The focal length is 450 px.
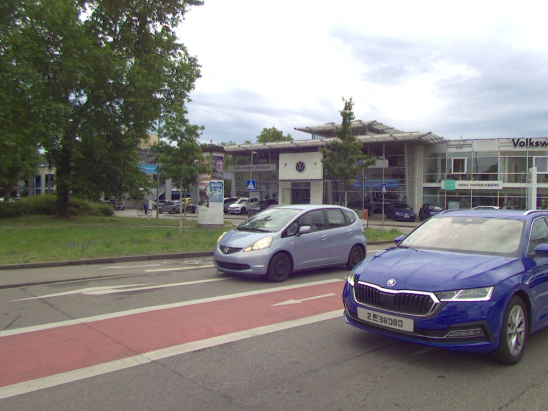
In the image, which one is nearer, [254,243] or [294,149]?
[254,243]

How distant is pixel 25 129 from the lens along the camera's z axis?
2081 cm

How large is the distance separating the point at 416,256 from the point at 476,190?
4095cm

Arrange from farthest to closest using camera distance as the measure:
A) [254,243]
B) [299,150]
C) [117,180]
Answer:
1. [299,150]
2. [117,180]
3. [254,243]

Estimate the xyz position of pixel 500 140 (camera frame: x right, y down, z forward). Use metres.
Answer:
(20.02, -5.51, 40.18)

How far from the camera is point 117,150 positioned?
2986cm

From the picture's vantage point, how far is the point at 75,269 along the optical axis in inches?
384

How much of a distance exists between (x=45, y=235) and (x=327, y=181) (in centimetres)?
3266

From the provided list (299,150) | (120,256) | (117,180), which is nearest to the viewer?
(120,256)

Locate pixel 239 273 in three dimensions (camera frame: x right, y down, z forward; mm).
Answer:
(-673, 1262, 8632)

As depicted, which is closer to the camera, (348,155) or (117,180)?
(348,155)

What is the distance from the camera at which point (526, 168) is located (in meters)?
44.1

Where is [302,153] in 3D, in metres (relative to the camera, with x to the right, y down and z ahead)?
(3.05, -5.29, 47.04)

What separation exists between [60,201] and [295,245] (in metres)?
24.3

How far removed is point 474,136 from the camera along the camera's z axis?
40.9 meters

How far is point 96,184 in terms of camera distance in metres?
28.1

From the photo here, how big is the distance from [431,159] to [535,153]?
8.57 m

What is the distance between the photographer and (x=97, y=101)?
26.7 metres

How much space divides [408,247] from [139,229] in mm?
18596

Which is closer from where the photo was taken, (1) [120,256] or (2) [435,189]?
(1) [120,256]

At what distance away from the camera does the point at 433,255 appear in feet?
16.0

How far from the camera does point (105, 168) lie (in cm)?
2788

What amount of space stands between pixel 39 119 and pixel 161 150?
29.9ft
